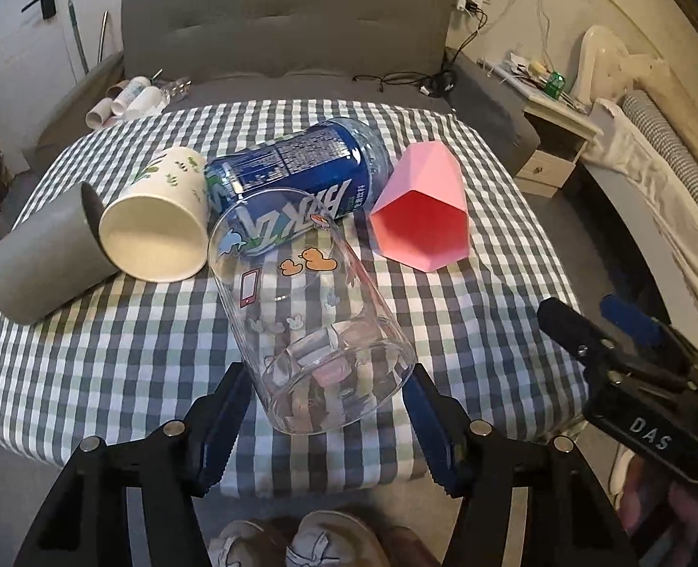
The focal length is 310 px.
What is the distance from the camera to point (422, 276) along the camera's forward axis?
0.21 meters

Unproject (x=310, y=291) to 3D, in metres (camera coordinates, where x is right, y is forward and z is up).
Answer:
(-0.013, 0.107, -0.003)

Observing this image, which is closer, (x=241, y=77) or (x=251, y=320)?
(x=251, y=320)

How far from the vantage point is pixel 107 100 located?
610mm

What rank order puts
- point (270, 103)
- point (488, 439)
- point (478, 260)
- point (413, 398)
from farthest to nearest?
point (270, 103)
point (478, 260)
point (413, 398)
point (488, 439)

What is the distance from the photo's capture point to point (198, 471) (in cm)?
5.8

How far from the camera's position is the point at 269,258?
0.12 metres

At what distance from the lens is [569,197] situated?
1.26 m

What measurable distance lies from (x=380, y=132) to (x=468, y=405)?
266 mm

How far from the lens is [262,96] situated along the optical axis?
728 mm

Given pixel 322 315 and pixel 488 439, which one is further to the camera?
pixel 322 315

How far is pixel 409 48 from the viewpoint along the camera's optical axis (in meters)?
0.80

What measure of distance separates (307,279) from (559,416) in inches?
7.92

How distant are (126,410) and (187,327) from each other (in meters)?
0.07

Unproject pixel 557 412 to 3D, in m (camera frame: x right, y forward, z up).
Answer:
(0.152, 0.166, -0.090)

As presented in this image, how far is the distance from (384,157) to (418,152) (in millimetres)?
34

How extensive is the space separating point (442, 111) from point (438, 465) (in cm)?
100.1

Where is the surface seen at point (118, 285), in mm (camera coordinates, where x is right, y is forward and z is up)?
(-162, 170, 0)

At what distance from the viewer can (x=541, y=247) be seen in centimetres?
24.9

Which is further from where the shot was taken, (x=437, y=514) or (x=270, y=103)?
(x=437, y=514)

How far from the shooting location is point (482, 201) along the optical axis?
269mm

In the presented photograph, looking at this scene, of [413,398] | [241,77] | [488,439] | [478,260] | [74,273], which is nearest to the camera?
[488,439]

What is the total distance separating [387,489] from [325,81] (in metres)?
1.15
